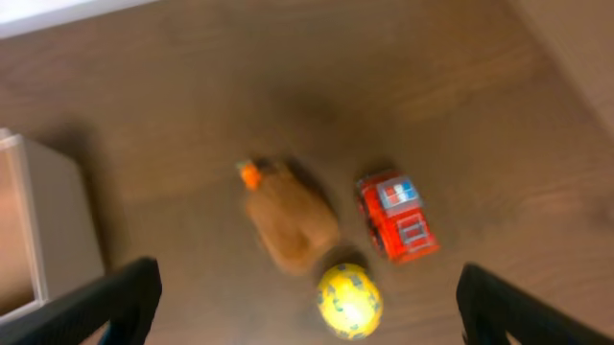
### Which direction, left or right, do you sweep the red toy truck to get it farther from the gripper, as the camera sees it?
right

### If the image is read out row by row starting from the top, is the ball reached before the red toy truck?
no

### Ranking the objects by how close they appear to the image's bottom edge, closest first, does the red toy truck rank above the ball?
no

